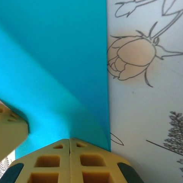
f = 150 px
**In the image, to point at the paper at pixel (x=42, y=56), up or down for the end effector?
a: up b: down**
a

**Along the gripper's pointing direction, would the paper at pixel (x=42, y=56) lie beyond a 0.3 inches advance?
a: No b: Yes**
b

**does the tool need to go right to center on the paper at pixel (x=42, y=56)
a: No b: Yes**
a

